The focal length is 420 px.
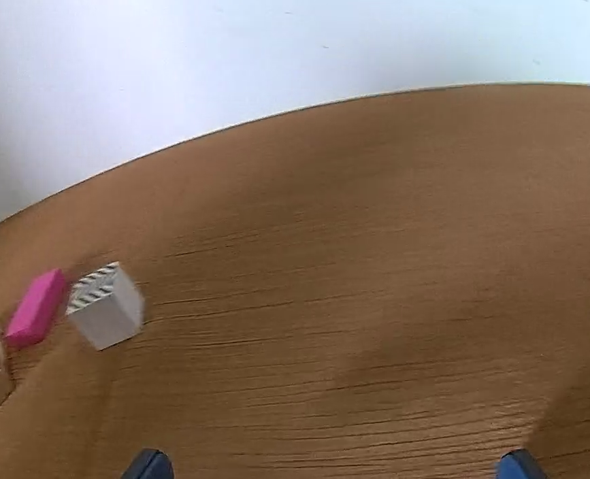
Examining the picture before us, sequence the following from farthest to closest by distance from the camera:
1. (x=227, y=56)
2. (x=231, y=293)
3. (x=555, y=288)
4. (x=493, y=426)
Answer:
(x=227, y=56)
(x=231, y=293)
(x=555, y=288)
(x=493, y=426)

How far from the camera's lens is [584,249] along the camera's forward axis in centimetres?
18.6

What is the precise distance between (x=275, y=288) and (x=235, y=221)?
0.289 ft

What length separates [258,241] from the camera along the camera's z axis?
0.276 metres

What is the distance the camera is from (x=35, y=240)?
436mm

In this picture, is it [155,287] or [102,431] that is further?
[155,287]

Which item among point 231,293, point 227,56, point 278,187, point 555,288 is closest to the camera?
point 555,288

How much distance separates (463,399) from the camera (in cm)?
14.6

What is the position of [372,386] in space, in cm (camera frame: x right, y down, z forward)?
(3.2, 6.1, 16.4)

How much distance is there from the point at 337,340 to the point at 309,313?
25mm

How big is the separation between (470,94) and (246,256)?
271 millimetres

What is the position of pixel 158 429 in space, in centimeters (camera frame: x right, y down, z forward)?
(-6.7, 8.7, 17.7)

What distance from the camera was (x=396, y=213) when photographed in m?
0.256

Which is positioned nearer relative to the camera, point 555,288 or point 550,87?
point 555,288

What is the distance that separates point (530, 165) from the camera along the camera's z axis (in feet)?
0.849

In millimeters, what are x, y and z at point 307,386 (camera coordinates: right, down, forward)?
(5, 64, 174)

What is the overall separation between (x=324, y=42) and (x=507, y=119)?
7.33 inches

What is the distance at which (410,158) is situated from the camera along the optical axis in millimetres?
303

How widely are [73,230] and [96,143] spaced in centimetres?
12.6

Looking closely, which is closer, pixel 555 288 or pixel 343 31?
pixel 555 288

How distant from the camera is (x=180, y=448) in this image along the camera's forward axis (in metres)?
0.165

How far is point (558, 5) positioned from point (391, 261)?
33.6 cm

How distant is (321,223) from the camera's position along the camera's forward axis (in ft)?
0.889
